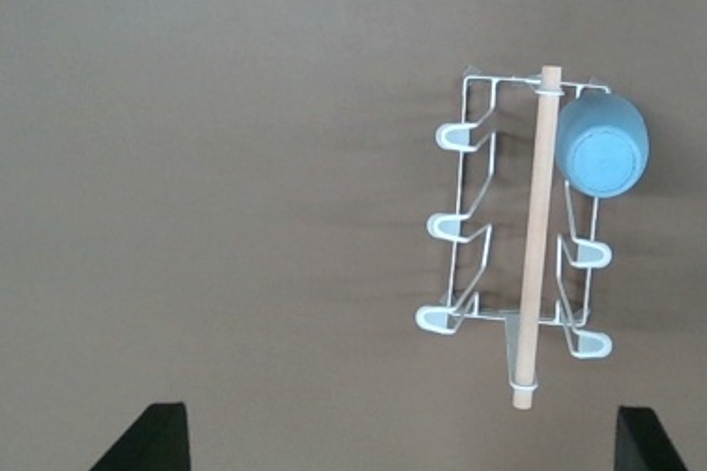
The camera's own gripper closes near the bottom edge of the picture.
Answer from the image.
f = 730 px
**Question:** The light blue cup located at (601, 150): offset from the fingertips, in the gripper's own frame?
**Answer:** 11.9 cm to the right, then 5.0 cm up, then 35.7 cm forward

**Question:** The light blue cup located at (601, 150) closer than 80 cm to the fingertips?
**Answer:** yep

